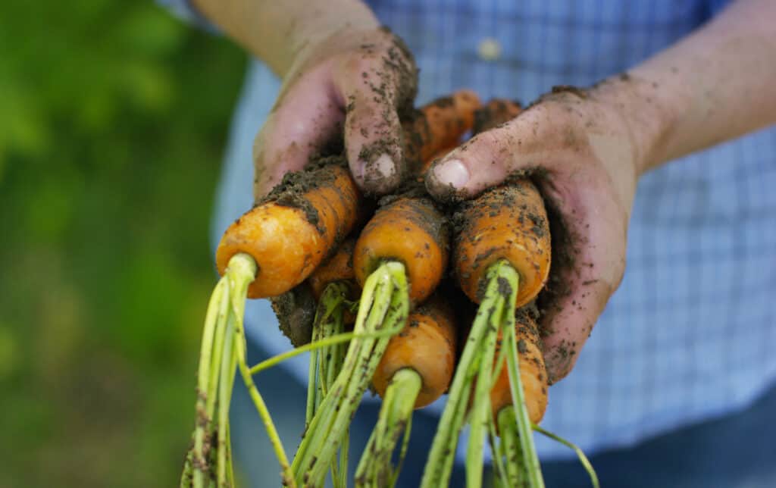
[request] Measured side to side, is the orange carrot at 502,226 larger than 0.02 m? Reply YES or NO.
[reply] YES
